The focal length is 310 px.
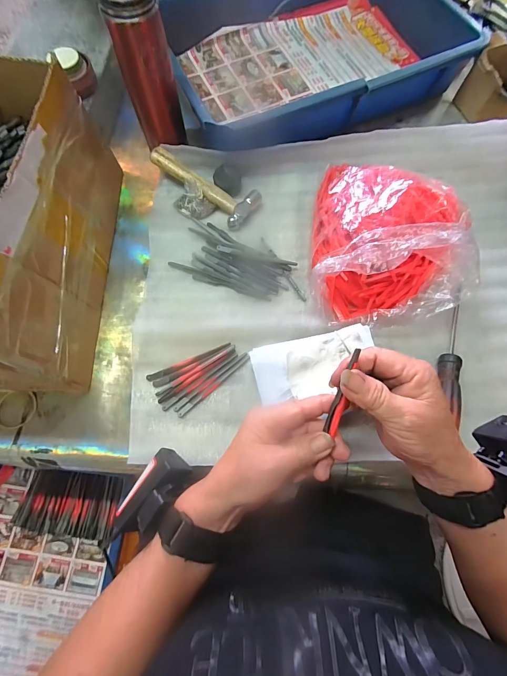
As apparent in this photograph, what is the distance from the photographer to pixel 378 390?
0.221m

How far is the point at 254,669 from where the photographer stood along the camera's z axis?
0.589 feet

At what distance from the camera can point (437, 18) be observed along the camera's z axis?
0.486 meters

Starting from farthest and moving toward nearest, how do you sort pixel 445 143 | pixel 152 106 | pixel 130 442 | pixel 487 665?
pixel 445 143 > pixel 152 106 > pixel 130 442 > pixel 487 665

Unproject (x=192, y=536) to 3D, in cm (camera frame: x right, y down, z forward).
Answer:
(-4.7, 15.2, 23.8)

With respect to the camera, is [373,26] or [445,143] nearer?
[445,143]

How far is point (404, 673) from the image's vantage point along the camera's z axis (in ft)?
0.592

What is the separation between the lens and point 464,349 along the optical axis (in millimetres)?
382

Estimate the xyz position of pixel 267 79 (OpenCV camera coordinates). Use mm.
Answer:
(22, -416, 501)

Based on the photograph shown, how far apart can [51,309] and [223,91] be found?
1.456ft

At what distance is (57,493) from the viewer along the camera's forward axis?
22.15 inches

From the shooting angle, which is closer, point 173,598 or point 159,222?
point 173,598

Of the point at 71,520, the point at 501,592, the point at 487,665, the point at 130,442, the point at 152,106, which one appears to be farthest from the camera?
the point at 71,520

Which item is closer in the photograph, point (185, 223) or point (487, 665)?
point (487, 665)

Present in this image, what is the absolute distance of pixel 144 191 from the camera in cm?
44.2

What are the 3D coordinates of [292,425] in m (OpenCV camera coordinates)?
(0.031, 0.070, 0.247)

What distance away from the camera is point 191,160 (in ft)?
1.401

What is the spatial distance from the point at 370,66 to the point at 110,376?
64.0cm

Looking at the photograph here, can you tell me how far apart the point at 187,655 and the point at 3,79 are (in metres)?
0.534

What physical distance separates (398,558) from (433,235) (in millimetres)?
318

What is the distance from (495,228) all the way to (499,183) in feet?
0.211

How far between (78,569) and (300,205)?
70.0 centimetres

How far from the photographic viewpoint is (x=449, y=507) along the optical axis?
0.797 ft
